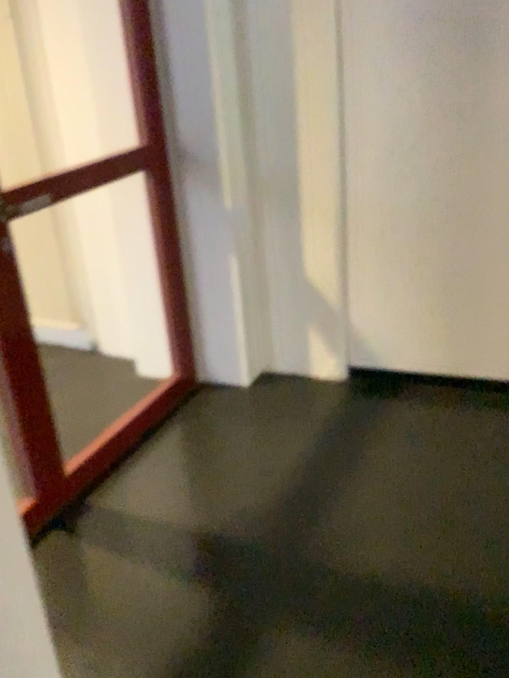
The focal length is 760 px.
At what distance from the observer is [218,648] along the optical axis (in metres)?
2.00

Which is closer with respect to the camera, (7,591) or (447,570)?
(7,591)

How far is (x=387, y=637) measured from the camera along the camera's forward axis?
198 cm

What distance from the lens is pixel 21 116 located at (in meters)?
3.54

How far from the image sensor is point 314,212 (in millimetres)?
3150

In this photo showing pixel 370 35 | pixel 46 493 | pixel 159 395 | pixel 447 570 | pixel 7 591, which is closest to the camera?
pixel 7 591

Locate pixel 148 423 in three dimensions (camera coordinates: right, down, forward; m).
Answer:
(-0.44, 0.35, 3.15)

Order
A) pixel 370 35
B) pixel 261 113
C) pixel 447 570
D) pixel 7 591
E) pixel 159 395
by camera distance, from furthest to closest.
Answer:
pixel 159 395, pixel 261 113, pixel 370 35, pixel 447 570, pixel 7 591

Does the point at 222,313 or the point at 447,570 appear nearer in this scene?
the point at 447,570

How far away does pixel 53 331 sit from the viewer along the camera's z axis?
3.94m

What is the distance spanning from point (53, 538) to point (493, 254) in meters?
1.92

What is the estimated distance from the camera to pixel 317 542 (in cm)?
239

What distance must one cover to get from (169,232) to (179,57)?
2.25 ft

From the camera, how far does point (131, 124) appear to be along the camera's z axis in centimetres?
305

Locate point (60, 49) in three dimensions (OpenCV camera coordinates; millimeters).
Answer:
(-823, -1224, 3265)

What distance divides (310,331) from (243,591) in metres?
1.42

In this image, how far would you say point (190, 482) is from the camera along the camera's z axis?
2.77m

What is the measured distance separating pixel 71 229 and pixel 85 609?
2.02m

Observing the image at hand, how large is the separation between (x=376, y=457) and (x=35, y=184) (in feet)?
5.09

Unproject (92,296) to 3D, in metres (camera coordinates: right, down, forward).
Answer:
(-0.81, -0.21, 3.78)

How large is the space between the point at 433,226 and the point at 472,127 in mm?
392

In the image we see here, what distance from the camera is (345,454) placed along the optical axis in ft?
9.44
